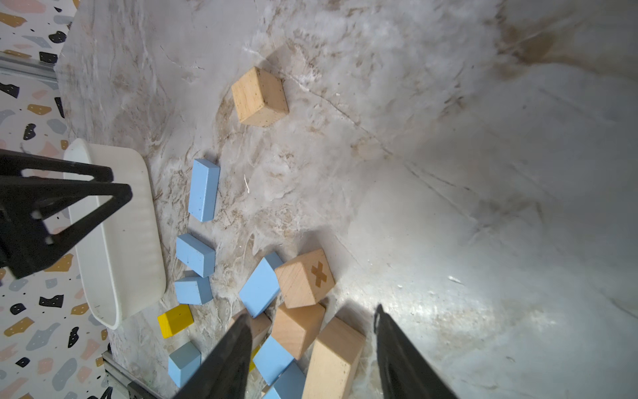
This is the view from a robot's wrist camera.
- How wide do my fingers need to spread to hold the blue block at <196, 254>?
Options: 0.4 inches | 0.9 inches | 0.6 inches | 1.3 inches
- 1.3 inches
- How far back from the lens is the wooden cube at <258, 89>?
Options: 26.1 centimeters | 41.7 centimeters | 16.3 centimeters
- 16.3 centimeters
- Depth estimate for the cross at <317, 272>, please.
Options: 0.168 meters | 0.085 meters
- 0.168 meters
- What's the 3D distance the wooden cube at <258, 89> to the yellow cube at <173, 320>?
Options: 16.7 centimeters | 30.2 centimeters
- 30.2 centimeters
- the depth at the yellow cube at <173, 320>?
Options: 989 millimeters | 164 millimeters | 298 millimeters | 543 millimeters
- 298 millimeters
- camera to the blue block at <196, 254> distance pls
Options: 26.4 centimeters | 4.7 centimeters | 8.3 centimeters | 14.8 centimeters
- 26.4 centimeters
